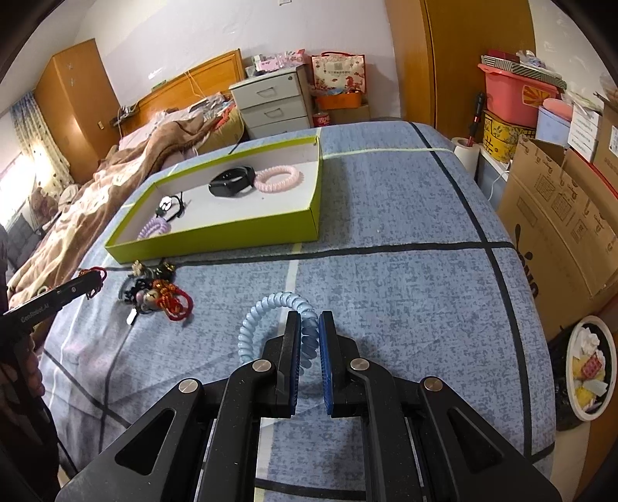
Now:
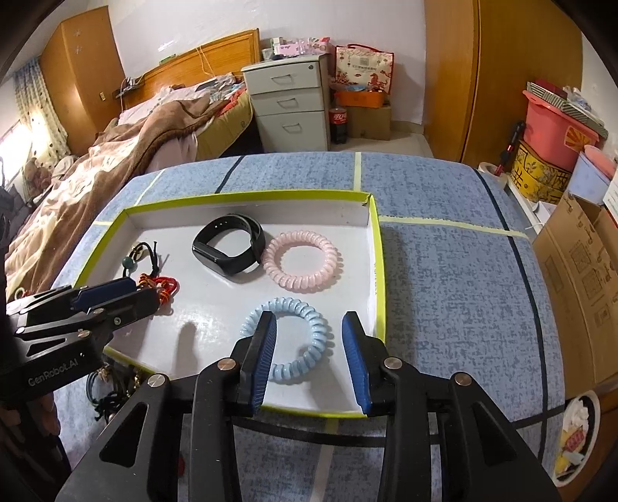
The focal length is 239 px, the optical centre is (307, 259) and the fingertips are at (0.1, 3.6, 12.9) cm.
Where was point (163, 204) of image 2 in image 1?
[184, 172]
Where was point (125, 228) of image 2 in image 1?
[153, 197]
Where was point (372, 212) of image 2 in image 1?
[318, 147]
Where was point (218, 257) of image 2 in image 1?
[227, 182]
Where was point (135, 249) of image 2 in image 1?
[165, 203]
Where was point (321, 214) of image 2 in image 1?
[289, 156]
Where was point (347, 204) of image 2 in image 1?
[304, 147]
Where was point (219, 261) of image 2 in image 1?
[228, 184]
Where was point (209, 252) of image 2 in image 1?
[221, 182]
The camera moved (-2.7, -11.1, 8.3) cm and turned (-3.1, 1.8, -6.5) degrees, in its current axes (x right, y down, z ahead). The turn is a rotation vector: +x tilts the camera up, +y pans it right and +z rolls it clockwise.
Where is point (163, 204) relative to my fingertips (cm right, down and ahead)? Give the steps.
Same point in image 1: (184, 172)
Lens distortion: too large to triangulate
Depth ≈ 20.9 cm
Right of the camera ≈ -14.8 cm
Down from the camera ≈ -5.6 cm
Offset = (right, down, depth) − fingertips = (-14.8, -5.6, 20.9) − (0.1, 3.6, 12.9) = (-14.9, -9.2, 8.0) cm
Between the fingers? no
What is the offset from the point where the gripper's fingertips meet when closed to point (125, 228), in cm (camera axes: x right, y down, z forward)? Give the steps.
Same point in image 1: (153, 197)
Lens distortion: too large to triangulate
Depth ≈ 22.3 cm
Right of the camera ≈ -21.9 cm
Down from the camera ≈ -3.8 cm
Offset = (right, down, depth) − fingertips = (-21.9, -3.8, 22.3) − (0.1, 3.6, 12.9) = (-22.0, -7.4, 9.4) cm
Between the fingers? no
